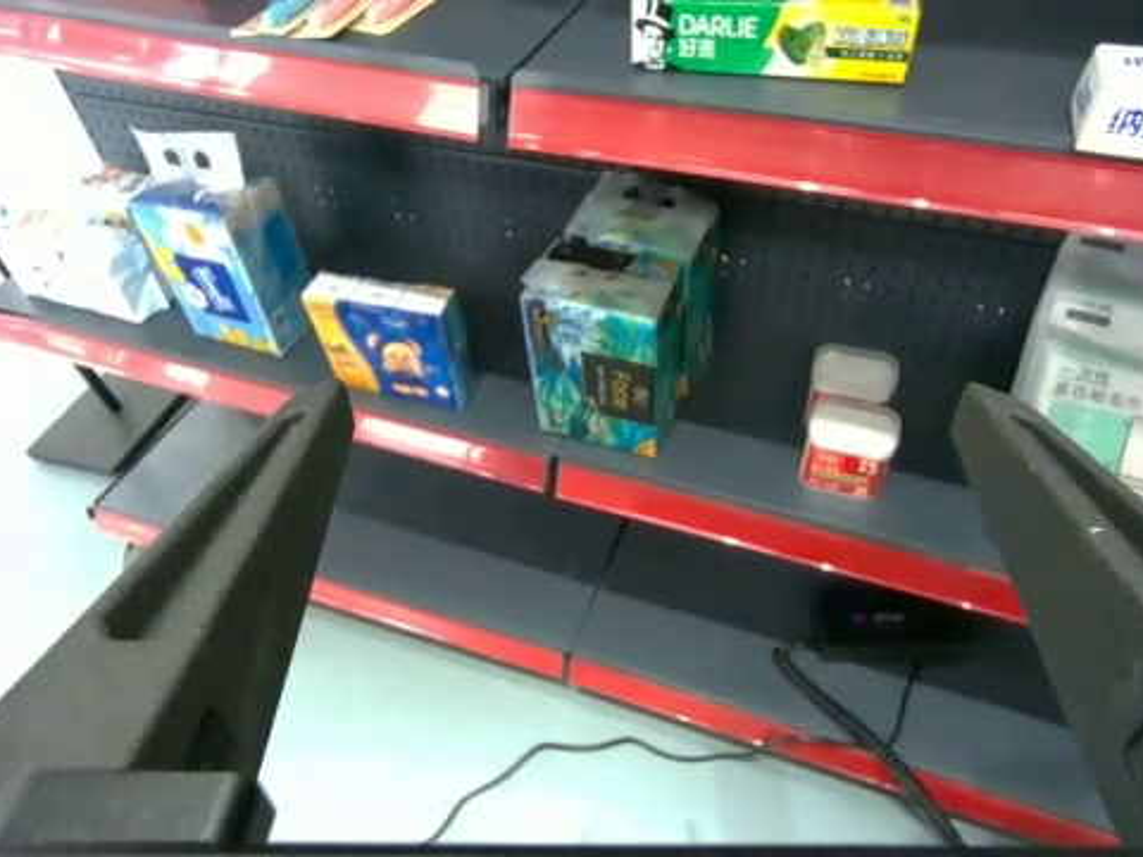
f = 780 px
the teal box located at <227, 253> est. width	0.156 meters
